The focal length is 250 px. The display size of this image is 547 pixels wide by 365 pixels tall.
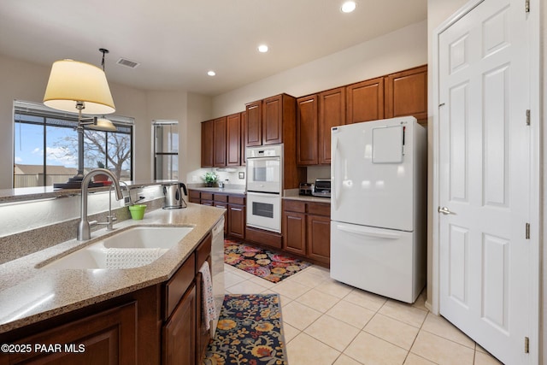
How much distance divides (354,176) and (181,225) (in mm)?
1689

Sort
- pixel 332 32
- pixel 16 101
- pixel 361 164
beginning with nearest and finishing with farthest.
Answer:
pixel 361 164
pixel 332 32
pixel 16 101

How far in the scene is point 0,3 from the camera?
100 inches

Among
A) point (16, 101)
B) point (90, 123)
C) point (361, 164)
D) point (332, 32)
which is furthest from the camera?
point (16, 101)

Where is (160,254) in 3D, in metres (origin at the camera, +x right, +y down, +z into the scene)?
(-0.60, 0.38, 1.32)

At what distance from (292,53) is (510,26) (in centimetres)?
260

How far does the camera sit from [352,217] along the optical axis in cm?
251

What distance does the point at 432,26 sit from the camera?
2150mm

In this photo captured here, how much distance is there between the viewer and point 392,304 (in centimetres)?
227

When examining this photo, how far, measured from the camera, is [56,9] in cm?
265

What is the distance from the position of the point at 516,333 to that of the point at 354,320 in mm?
983

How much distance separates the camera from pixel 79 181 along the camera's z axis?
4.99 feet

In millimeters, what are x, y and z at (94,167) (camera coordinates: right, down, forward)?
(-3430, -295, 4750)

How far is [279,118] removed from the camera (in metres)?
3.60

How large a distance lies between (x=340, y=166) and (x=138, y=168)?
14.3ft

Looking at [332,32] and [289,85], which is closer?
[332,32]

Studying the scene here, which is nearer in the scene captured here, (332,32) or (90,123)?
(90,123)

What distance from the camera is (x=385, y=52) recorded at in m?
3.17

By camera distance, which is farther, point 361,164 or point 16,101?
point 16,101

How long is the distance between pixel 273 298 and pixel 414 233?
1421 millimetres

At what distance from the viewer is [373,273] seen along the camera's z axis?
238 cm

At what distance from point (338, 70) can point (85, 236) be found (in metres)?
3.58

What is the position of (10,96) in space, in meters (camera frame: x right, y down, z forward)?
(-3.96, -1.30, 3.73)
